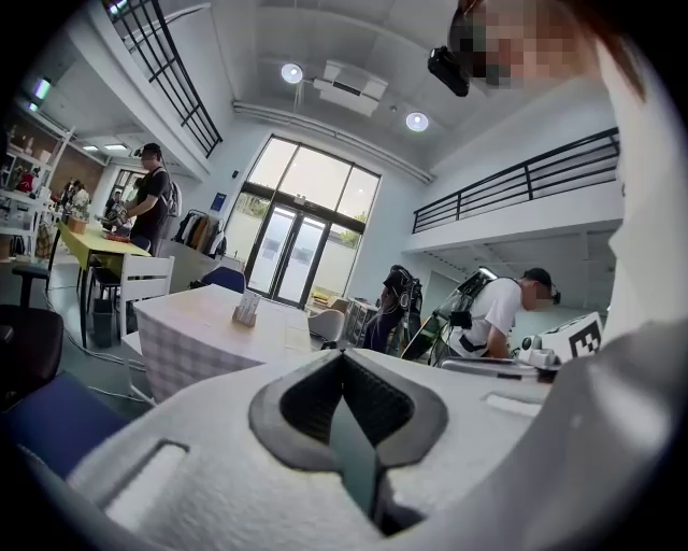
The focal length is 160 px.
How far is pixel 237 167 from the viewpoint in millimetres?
3330

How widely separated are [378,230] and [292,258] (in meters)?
2.422

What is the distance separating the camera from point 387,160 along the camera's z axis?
4.040 m

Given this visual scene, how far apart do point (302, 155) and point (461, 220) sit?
14.627 ft

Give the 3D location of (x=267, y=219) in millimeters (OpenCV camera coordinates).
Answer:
(-1974, -1361, 3857)

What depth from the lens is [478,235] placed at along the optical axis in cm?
232.7

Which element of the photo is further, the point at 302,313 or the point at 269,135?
the point at 269,135

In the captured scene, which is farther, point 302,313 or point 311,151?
point 311,151

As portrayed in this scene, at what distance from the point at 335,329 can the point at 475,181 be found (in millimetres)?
4020

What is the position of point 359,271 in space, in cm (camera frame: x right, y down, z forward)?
(40.8, -0.2, 420.1)

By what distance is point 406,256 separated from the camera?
451.4 centimetres

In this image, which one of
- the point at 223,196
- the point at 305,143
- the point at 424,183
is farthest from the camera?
the point at 424,183

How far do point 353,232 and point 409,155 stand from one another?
295.3 cm

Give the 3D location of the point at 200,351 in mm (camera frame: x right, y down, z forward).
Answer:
(-439, 244, 373)

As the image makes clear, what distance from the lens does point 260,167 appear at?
12.456ft

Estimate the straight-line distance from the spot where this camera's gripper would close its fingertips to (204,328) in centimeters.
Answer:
62.4

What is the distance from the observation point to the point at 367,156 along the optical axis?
414.1 centimetres

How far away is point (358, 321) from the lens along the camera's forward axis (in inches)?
116.06

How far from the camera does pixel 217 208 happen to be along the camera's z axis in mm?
3237

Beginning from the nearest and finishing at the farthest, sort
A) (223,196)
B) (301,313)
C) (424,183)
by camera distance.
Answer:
(301,313), (223,196), (424,183)

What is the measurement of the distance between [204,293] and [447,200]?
473.7 cm

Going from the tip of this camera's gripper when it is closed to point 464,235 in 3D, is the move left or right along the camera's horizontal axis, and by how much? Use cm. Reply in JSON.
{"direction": "right", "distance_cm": 228.3}

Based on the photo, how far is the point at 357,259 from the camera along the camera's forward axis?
13.760 feet

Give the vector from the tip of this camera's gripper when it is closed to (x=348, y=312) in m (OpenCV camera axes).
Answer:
(0.100, 0.842, 3.382)

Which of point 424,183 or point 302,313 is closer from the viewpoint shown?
point 302,313

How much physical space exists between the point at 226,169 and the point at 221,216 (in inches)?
52.13

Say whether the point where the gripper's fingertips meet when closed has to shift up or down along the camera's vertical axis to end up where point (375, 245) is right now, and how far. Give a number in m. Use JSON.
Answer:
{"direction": "up", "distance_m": 0.752}
